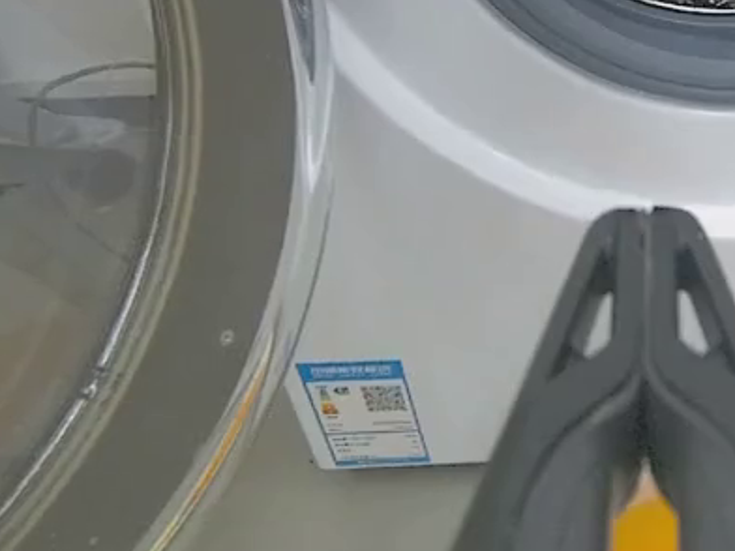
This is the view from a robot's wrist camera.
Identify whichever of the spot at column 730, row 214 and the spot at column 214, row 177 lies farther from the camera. spot at column 730, row 214
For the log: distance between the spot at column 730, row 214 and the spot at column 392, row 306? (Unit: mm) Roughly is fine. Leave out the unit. 213
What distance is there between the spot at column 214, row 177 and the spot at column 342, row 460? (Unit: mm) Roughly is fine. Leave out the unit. 392
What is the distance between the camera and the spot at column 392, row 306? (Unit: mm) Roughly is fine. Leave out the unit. 587
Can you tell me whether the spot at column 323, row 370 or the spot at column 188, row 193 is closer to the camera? spot at column 188, row 193
